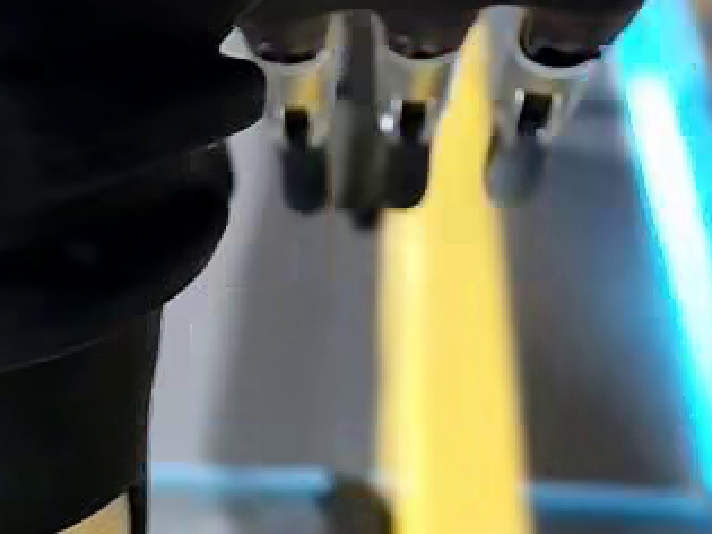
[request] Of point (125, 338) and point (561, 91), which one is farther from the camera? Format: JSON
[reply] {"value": "point (561, 91)"}
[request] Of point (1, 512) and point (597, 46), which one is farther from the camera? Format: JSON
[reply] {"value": "point (597, 46)"}
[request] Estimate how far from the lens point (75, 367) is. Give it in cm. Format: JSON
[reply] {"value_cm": 5.9}
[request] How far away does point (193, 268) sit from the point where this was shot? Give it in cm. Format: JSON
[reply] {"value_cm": 6.2}
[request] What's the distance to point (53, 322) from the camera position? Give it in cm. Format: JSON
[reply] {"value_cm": 5.1}
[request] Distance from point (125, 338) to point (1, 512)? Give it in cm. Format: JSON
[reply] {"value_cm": 2.0}
